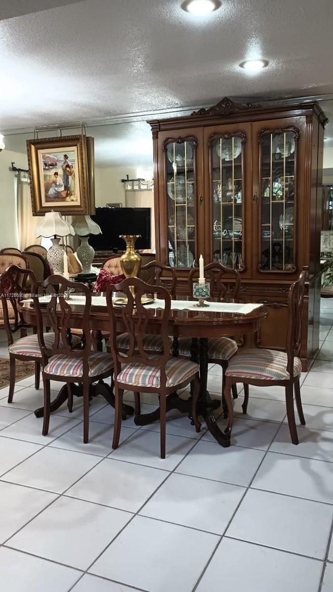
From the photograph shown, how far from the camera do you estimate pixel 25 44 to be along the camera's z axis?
3.04m

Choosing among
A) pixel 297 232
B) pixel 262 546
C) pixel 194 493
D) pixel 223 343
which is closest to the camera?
pixel 262 546

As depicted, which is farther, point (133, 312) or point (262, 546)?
point (133, 312)

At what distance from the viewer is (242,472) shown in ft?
7.91

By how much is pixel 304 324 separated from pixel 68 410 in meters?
2.09

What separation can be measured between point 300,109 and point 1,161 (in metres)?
5.11

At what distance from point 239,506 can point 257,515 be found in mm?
94

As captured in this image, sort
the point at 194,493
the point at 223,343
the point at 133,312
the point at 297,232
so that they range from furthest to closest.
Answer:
the point at 297,232
the point at 223,343
the point at 133,312
the point at 194,493

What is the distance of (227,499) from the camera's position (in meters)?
2.17

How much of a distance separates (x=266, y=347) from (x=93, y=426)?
1.92 meters

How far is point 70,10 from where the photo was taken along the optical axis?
2.58 m

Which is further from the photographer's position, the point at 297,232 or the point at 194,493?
the point at 297,232

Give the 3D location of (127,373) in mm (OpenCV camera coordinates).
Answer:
(-214, 429, 2607)

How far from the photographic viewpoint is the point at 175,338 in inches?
128

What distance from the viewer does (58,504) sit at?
2.17m

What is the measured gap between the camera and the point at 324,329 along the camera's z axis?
5766mm

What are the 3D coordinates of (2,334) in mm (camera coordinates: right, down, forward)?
(-1971, 465, 5672)

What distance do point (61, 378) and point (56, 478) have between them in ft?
1.99

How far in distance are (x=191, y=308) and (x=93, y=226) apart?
3.24 meters

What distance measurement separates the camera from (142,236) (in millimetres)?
8555

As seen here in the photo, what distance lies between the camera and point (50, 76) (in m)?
3.67

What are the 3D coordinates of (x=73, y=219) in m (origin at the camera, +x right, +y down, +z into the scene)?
(-1.23, -1.01, 6.20)

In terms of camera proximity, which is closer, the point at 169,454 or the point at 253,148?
the point at 169,454
